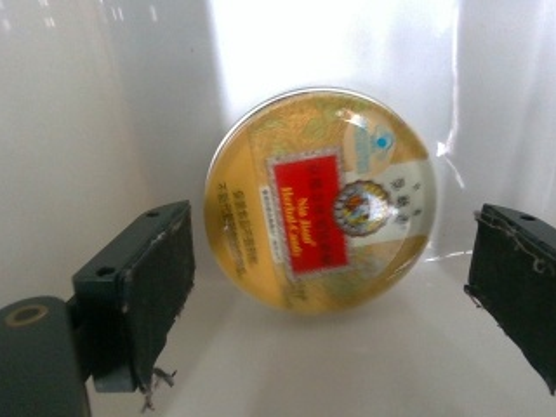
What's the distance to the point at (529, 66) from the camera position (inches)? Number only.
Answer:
4.8
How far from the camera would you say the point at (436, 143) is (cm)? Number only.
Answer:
13.2
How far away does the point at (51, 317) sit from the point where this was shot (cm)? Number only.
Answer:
6.3
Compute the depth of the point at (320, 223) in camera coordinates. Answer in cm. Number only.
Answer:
11.6
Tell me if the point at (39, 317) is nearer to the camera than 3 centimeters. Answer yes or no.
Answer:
no
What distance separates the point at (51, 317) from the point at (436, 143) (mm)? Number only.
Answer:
123
